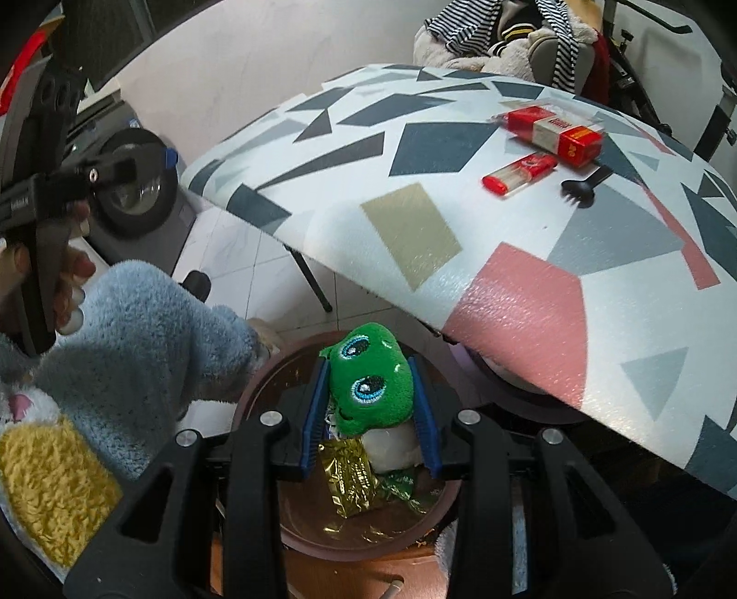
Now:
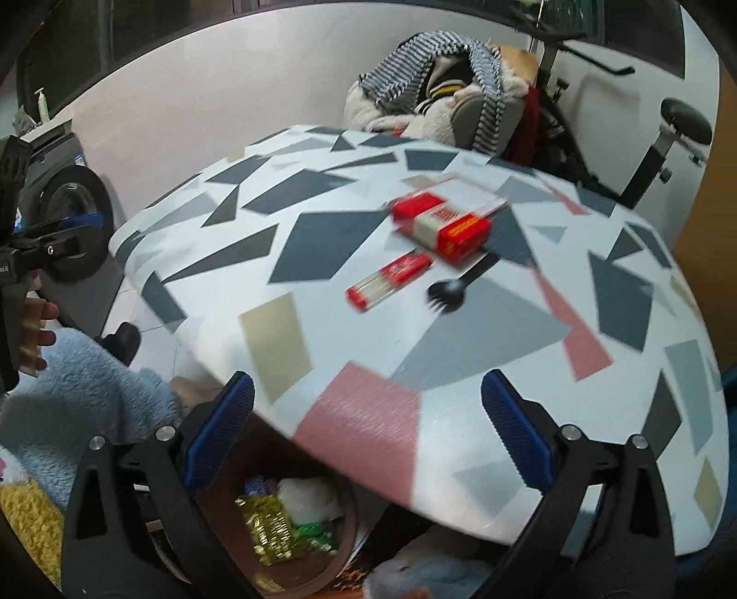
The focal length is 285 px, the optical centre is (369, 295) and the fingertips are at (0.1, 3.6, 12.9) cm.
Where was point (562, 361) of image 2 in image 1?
[684, 269]
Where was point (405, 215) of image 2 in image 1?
[521, 122]
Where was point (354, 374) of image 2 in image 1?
[509, 255]
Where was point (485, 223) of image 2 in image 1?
[597, 136]
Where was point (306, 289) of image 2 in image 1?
[434, 180]
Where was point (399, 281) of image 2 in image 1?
[532, 175]
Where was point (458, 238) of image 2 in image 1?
[579, 143]
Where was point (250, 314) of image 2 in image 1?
[373, 203]
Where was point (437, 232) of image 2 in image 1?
[558, 135]
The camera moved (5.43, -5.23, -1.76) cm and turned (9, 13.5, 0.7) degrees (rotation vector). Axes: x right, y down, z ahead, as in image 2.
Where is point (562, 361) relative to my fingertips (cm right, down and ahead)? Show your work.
In image 1: (684, 269)
Lens distortion: too large to triangulate
Estimated depth ≈ 17.9 cm
Right of the camera ≈ 15.0 cm
Down from the camera ≈ 5.1 cm
From the fingertips = (right, down, depth) - fingertips = (15.0, 5.1, 17.9) - (0.1, 3.6, 12.9) = (14.9, 1.5, 5.0) cm
Would the fingertips close on that exact spot? no
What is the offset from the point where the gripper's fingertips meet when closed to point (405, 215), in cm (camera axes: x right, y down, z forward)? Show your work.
In image 1: (521, 122)
Lens distortion: too large to triangulate
Estimated depth ≈ 27.3 cm
Right of the camera ≈ 3.6 cm
Down from the camera ≈ -7.9 cm
From the fingertips = (right, down, depth) - fingertips = (3.6, -7.9, 27.3) - (0.1, 3.6, 12.9) = (3.5, -11.5, 14.4) cm
Would the fingertips close on that exact spot? no
